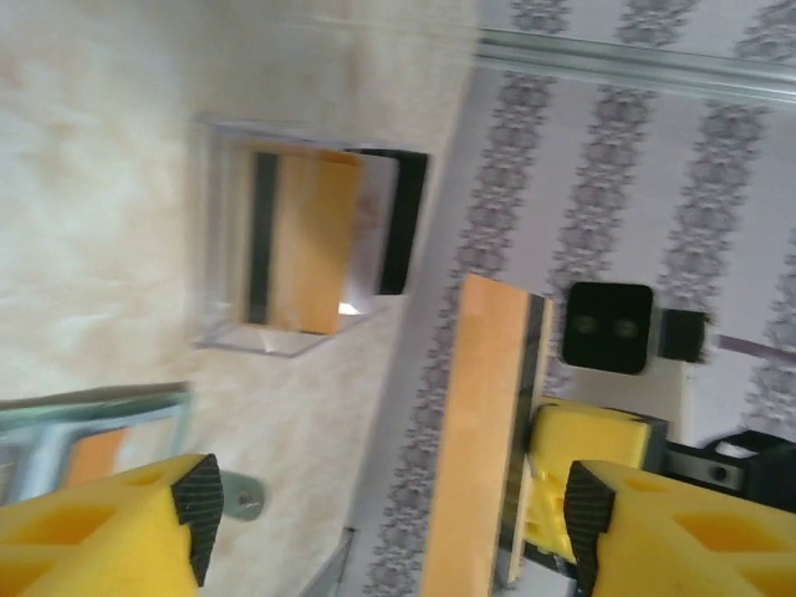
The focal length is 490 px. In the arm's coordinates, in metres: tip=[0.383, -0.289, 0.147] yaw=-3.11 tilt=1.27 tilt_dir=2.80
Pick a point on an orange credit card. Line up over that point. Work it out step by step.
Orange credit card: pixel (479, 423)
Where the gripper would land: left of the picture
Gap right in the picture ~ 0.025 m
Gap up in the picture ~ -0.013 m
Picture right, in the arm's axes = (cos(yaw), sin(yaw)) = (cos(-3.11), sin(-3.11)) = (-1.000, -0.032)
Picture up, in the arm's axes = (-sin(yaw), cos(yaw)) = (0.032, -1.000)
Move = gap right * picture right + gap up * picture up = 0.025 * (-1.000, -0.032) + (-0.013) * (0.032, -1.000) = (-0.025, 0.012) m
Target = tip + move = (0.383, -0.289) + (-0.025, 0.012) = (0.358, -0.277) m
Distance to move = sqrt((-0.025)**2 + 0.012**2) = 0.028 m
Lined up before the move (within 0.02 m)? 0.028 >= 0.02, so no
